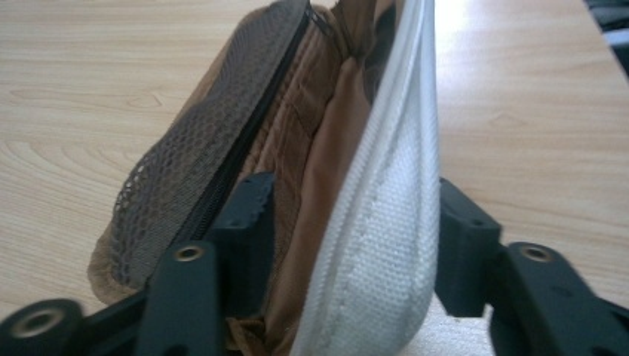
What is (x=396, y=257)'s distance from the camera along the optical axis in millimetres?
71

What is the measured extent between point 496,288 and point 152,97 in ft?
0.879

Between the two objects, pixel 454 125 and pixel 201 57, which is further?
pixel 201 57

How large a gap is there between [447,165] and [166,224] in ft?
0.503

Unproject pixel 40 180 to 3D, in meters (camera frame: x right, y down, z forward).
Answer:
(-0.186, 0.002, 0.218)

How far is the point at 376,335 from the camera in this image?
0.230 feet

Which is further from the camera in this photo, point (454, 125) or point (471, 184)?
point (454, 125)

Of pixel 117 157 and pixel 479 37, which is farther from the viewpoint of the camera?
pixel 479 37

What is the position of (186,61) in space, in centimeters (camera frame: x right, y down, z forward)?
(-11.2, -10.2, 28.2)

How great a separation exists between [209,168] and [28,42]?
378 mm

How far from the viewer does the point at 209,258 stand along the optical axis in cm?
6.5

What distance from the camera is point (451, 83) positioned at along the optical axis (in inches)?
8.93

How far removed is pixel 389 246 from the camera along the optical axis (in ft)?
0.236

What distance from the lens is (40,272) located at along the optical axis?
0.175m

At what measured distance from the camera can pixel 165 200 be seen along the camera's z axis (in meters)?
0.102

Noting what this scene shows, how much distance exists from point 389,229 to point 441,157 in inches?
5.22

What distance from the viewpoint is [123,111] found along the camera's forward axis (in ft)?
0.822

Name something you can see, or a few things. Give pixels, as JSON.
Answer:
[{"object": "brown pencil case", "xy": [245, 149]}]
